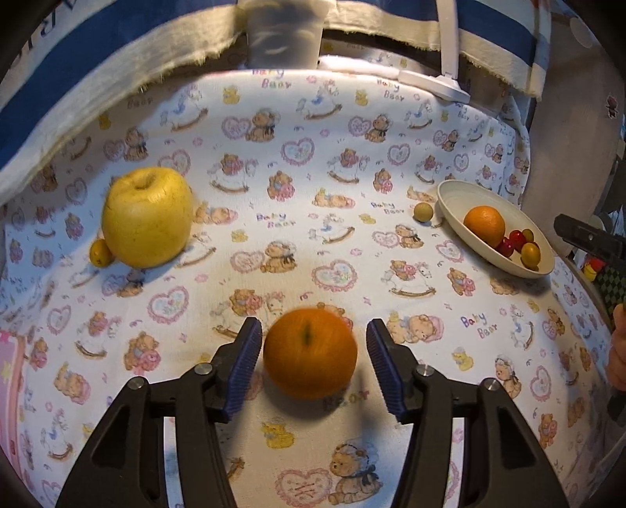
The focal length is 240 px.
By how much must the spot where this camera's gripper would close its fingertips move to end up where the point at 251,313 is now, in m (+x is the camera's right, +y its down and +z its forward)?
(-0.041, 0.001, 0.028)

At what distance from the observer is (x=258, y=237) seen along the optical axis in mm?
215

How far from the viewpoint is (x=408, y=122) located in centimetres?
24.1

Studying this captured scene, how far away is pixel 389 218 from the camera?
255 mm

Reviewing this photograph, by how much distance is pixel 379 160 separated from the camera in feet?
0.895

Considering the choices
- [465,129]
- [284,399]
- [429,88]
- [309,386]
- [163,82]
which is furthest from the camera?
[465,129]

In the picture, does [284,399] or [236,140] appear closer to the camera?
[284,399]

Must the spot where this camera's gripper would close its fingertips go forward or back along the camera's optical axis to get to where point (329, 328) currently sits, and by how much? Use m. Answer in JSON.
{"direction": "back", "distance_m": 0.027}

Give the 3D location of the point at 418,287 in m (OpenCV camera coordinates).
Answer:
(0.088, 0.021, 0.185)

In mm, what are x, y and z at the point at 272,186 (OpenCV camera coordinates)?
(-43, -82, 252)

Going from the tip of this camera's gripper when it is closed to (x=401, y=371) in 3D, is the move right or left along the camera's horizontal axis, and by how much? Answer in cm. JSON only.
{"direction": "right", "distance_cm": 3.2}

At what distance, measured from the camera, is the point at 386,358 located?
85 mm

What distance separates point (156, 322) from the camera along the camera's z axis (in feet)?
0.469

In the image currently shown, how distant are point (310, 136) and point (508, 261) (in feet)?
0.790

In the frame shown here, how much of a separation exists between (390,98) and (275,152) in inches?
5.69

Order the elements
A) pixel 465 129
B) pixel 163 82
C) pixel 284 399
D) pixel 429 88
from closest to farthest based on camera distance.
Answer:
pixel 284 399, pixel 163 82, pixel 429 88, pixel 465 129

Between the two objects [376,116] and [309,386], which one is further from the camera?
[376,116]

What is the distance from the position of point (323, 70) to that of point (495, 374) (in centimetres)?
32.5

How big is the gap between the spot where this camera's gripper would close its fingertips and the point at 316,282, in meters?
0.056

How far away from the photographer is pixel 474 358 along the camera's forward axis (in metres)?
0.137

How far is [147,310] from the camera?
149 mm

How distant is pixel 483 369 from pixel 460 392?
0.104 metres

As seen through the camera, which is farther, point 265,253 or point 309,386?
point 265,253

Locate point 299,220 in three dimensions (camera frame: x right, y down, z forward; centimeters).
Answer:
(-1.2, -4.1, 23.9)

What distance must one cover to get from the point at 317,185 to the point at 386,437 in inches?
9.86

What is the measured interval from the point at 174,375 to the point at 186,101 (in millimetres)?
222

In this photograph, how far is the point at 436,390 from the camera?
0.063 meters
